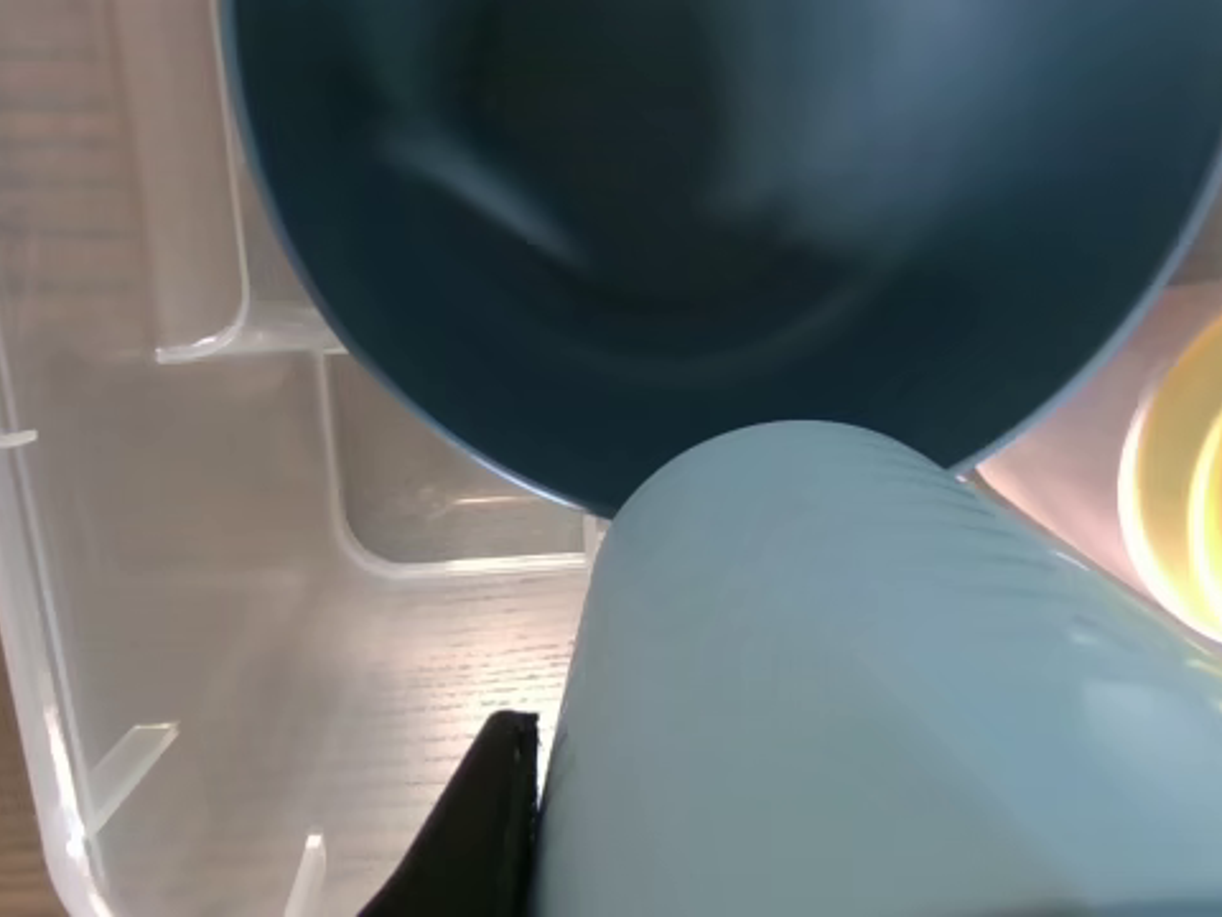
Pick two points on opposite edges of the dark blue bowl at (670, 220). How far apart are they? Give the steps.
Real span ≈ 15.4 cm
Opposite edges: (294, 257), (1179, 257)
Apparent span = 1179 − 294 = 885 px
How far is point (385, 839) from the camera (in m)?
0.271
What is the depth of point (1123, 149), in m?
0.154
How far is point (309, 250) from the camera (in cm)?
14.0
